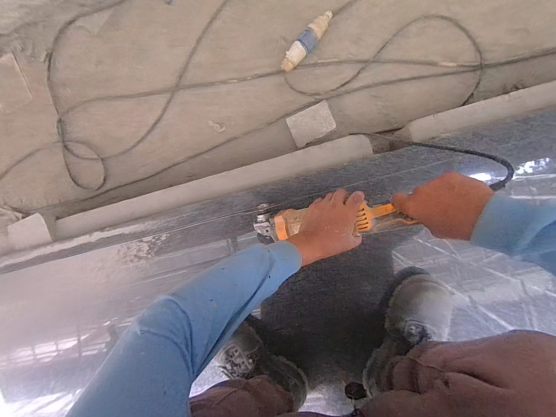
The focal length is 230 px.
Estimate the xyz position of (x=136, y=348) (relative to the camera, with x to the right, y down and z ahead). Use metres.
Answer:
(-0.123, 0.121, 0.204)

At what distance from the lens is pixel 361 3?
2.232 ft

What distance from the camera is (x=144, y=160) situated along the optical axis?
834 millimetres

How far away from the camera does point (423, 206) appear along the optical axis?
0.323 m

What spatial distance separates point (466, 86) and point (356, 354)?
0.757 meters

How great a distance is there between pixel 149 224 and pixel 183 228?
94 mm

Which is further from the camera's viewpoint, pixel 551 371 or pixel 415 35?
pixel 415 35

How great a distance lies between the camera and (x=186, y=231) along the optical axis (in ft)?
1.986

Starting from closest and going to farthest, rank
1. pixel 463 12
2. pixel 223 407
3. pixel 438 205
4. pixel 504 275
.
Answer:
pixel 223 407 < pixel 438 205 < pixel 504 275 < pixel 463 12

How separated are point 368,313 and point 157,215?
1.896 ft

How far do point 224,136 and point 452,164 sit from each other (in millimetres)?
634

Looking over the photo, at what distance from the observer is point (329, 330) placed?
0.557 m

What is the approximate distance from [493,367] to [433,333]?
1.122 feet

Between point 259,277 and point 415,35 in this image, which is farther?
point 415,35

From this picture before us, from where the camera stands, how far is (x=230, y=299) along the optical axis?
0.893 feet

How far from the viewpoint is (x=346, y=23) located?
68.5 cm

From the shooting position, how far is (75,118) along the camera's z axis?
0.819 metres

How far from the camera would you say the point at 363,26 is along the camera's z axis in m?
0.677

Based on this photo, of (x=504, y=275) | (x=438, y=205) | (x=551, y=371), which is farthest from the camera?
(x=504, y=275)

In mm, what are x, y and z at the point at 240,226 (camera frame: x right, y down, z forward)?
(-93, 44, 577)

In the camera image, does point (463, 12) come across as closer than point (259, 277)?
No

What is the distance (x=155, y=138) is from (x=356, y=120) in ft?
2.208

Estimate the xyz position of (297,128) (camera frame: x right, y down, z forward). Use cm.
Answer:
(5.8, -24.2, 70.3)
